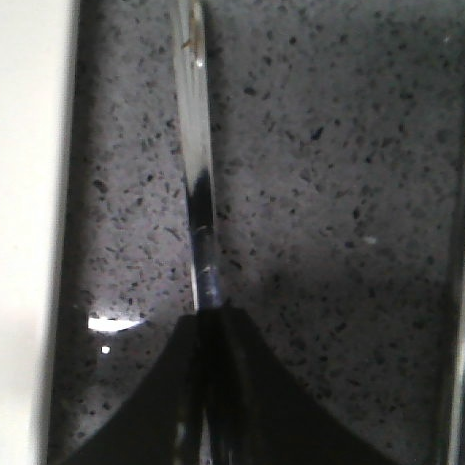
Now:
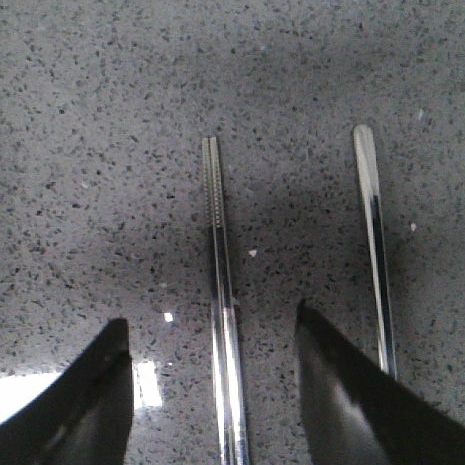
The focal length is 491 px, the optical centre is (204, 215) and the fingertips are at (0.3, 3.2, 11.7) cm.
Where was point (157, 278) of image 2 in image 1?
[363, 227]
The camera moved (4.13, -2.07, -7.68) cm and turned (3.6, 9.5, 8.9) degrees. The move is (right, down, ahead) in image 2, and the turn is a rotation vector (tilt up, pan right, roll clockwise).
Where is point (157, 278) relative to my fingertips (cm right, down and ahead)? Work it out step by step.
In image 1: (363, 227)
Lens distortion: small
Without the rotation = (363, 227) rotated by (-3.6, -9.5, -8.9) degrees = (280, 239)
Shift in x = 280 − 157 = 123 px
Pixels from centre = 280 − 204 = 76 px
Depth = (focal length × move right − pixels from centre × move ahead) / shift = (491 × 4.13 − 76 × (-7.68)) / 123 = (2027.83 − (-583.68)) / 123 = 2611.51 / 123 = 21.2 cm
Right of the camera = (x − centre x) × depth / focal length = (157 − 204) × 21.2 / 491 = -2.0 cm
Down from the camera = (y − centre y) × depth / focal length = (278 − 215) × 21.2 / 491 = 2.7 cm
Offset = (right, down, depth) − fingertips = (-2.0, 2.7, 21.2) − (0.3, 3.2, 11.7) = (-2.3, -0.5, 9.5) cm
Would the fingertips close on that exact spot? no
